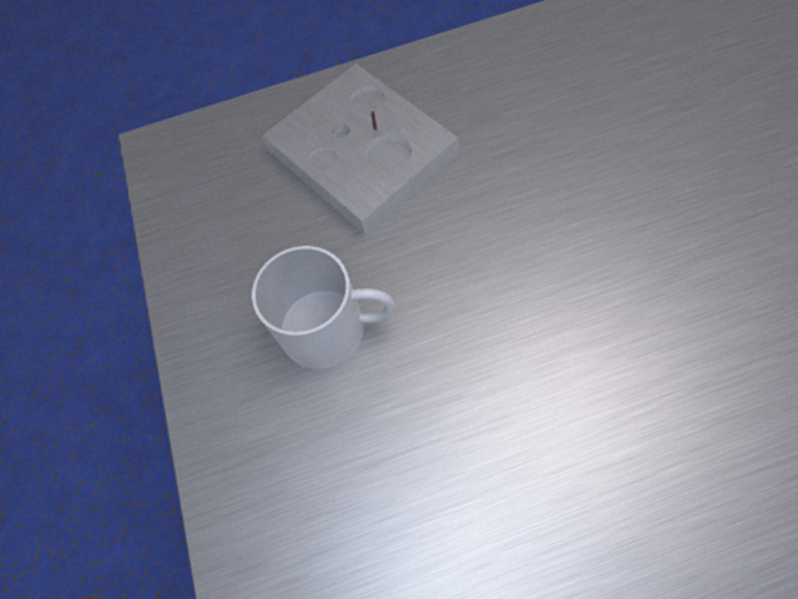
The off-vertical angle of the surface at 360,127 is 90°.
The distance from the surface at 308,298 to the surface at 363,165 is 16.2cm.
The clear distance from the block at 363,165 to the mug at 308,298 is 7.4cm.
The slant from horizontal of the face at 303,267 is 90°.
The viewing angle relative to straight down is 25°.
